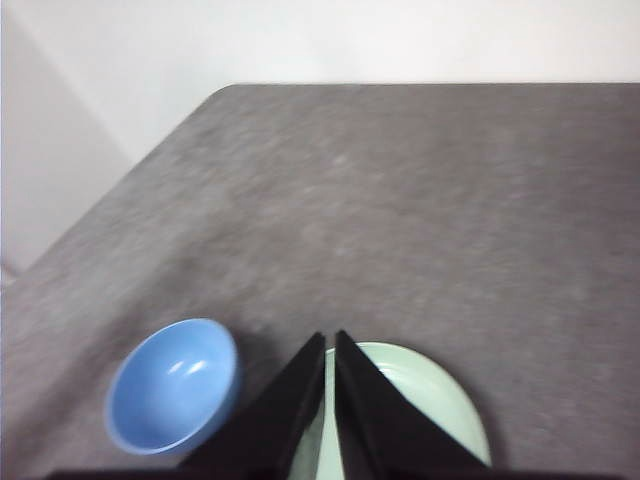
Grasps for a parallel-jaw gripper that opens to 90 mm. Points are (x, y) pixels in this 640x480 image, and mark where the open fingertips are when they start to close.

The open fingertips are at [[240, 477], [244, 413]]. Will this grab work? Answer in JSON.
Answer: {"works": false, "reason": "finger_hits_object"}

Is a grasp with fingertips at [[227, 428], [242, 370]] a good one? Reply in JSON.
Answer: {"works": false, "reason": "too_narrow"}

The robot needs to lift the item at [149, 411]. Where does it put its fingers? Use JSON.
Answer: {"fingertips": [[188, 400], [241, 335]]}

